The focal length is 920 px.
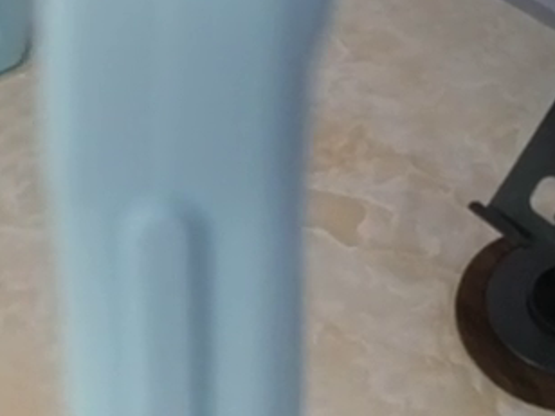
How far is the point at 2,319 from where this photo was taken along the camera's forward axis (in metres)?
0.40

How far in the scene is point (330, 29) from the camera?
1.732 ft

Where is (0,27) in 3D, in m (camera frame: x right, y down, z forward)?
(-0.150, -0.099, 0.481)

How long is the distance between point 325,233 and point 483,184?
8.3cm

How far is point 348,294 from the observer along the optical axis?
0.40m

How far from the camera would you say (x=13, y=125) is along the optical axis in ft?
1.59

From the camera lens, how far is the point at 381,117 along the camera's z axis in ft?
1.57

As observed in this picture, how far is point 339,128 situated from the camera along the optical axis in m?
0.47

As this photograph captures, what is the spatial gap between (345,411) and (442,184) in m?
0.13

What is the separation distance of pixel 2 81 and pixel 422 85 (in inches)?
9.27

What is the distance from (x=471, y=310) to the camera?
0.39 meters

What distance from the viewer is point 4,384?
375mm

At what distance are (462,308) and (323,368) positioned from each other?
66mm

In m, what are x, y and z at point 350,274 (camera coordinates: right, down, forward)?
(0.033, 0.030, 0.412)

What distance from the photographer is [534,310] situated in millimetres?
381

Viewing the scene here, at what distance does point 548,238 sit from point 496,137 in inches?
5.35

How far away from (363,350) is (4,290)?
16.4 cm

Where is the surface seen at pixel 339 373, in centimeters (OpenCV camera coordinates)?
(2.6, 6.8, 37.7)
